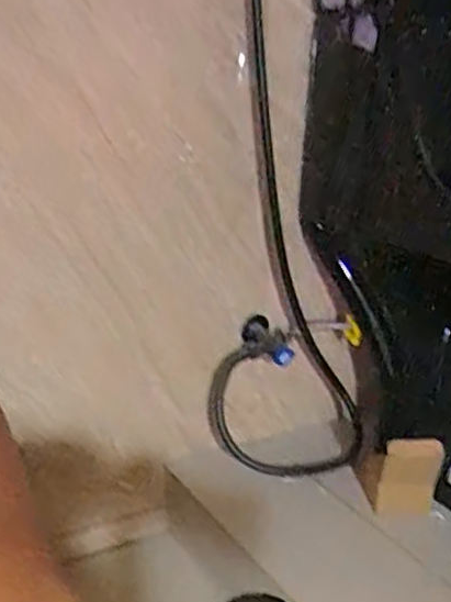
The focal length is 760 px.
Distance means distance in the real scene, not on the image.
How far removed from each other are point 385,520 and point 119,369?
15.90 inches

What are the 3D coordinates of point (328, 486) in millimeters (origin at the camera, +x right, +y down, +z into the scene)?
(141, 252, 1021)

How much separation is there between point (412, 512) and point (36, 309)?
541mm

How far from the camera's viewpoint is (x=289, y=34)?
103.3 cm

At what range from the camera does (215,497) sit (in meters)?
1.061

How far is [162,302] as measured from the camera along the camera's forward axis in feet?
3.323

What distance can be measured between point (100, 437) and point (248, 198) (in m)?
0.380

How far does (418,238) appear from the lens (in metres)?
0.929

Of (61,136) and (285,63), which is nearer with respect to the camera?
(61,136)

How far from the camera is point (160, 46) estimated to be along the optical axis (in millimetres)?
943

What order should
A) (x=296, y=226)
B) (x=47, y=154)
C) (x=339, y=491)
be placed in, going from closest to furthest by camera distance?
(x=47, y=154)
(x=339, y=491)
(x=296, y=226)

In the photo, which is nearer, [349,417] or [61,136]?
[61,136]

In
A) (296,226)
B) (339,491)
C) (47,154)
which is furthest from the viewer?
(296,226)

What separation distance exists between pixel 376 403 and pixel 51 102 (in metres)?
0.606

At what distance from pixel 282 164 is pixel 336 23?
0.640 feet

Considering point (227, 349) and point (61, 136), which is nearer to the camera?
point (61, 136)

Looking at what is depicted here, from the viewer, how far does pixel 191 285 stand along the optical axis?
40.44 inches

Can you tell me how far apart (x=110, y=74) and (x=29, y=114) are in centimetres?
10.6

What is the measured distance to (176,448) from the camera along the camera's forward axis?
1.070 meters

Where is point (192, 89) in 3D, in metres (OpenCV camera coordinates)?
(-0.040, -0.259, 0.967)

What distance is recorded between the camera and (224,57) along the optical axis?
97.8cm

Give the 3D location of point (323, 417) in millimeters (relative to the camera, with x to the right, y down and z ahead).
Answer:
(150, 180, 1158)

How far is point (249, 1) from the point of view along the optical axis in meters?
0.962
